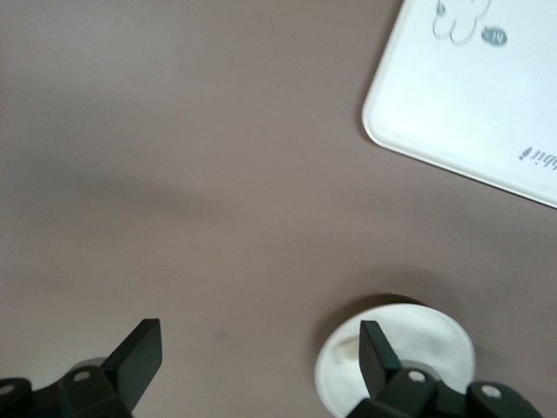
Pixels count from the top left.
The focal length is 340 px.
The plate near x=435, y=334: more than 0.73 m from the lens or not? no
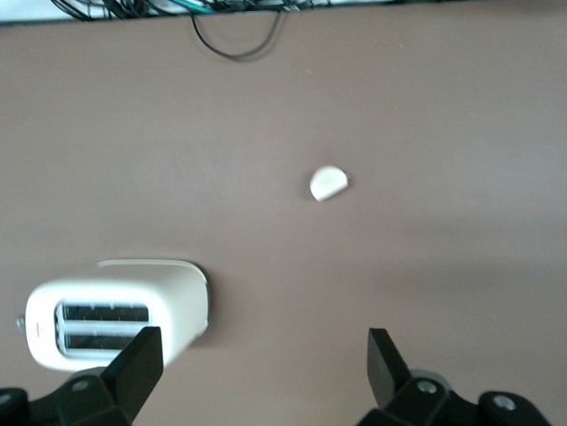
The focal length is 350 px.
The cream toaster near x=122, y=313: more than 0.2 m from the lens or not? yes
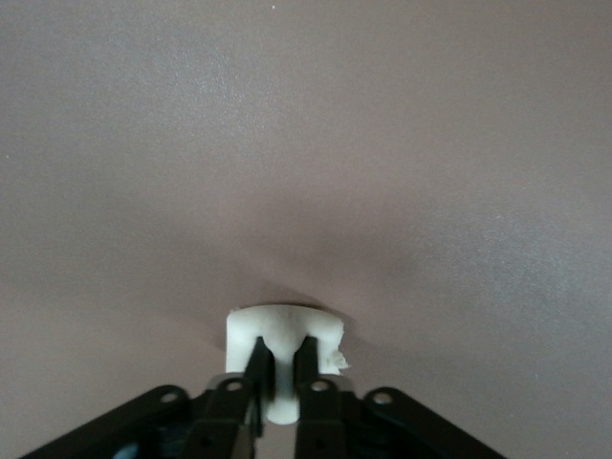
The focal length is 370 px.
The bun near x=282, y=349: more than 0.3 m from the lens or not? no
